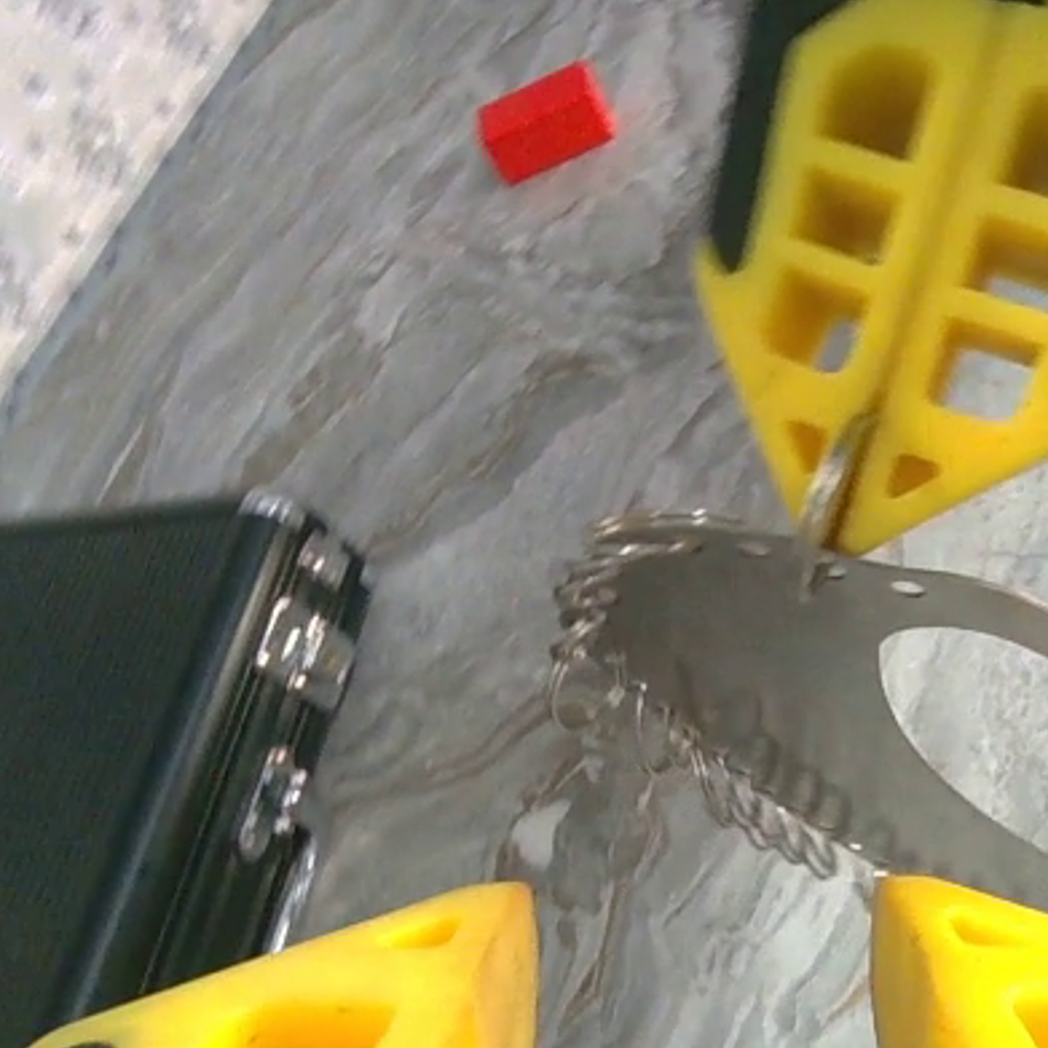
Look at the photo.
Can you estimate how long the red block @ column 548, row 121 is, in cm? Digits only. 6.2
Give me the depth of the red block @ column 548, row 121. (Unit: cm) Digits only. 50.3
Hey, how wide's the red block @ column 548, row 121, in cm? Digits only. 3.8
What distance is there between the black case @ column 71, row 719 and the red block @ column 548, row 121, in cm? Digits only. 33.5
